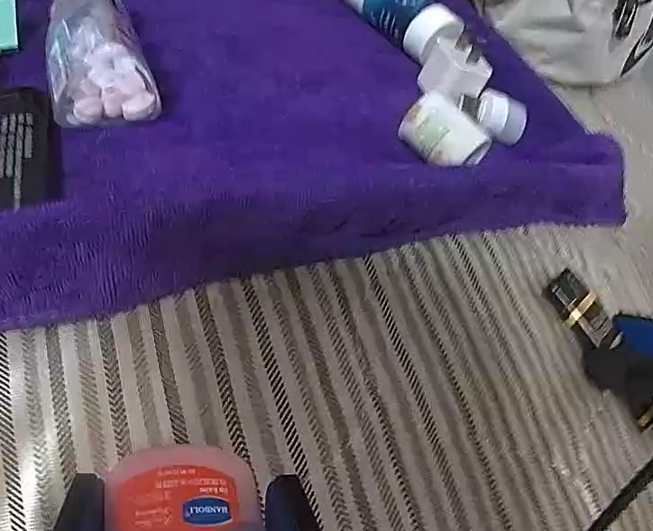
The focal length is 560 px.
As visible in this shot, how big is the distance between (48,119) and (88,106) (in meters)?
0.01

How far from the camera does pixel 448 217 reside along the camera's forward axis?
210mm

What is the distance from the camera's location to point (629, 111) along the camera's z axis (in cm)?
43.5

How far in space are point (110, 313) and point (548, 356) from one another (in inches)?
6.65

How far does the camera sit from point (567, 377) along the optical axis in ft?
0.70

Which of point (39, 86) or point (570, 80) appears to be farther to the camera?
point (570, 80)

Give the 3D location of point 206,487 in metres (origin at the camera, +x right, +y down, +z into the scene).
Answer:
(-0.023, 0.045, 0.104)

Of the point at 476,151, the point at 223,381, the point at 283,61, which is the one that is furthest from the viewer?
the point at 283,61

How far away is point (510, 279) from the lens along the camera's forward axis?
9.12 inches

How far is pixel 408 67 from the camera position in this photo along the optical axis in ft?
0.98

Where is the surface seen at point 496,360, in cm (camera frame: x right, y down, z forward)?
(6.6, 3.3, 20.2)

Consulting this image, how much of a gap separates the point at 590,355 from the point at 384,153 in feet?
0.40

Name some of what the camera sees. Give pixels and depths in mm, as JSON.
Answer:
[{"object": "purple towel", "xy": [238, 210], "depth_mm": 155}, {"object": "flat black strip", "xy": [20, 150], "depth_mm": 163}, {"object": "small USB light", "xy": [501, 113], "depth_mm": 268}, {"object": "small white jar", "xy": [442, 131], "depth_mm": 228}, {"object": "white plug adapter", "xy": [455, 60], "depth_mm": 266}, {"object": "small orange-lidded jar", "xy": [183, 517], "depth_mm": 98}]

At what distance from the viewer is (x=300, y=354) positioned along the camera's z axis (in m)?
0.17

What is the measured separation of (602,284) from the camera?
25.8 cm

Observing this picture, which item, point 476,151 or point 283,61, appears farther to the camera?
point 283,61

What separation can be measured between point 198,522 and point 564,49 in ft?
1.28

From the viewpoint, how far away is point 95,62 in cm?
17.4
